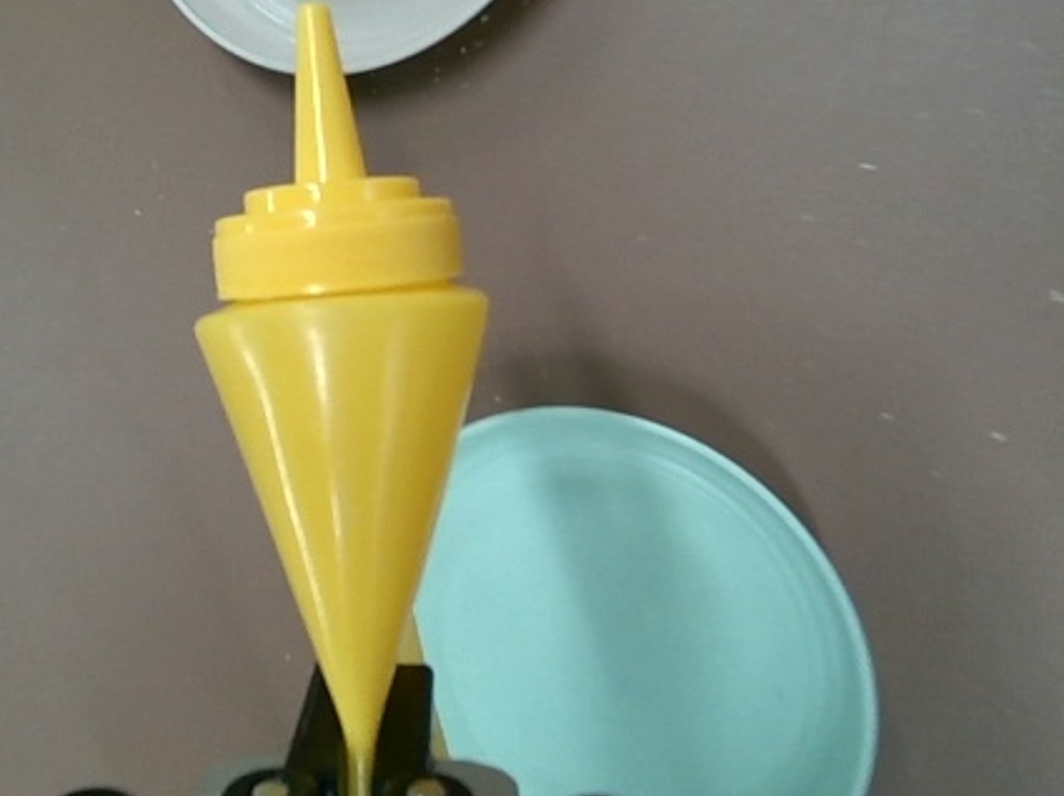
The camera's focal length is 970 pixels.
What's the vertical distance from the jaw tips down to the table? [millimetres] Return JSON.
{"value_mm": 210}
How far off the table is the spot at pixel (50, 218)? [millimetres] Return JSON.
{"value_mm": 0}
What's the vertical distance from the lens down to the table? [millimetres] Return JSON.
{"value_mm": 346}
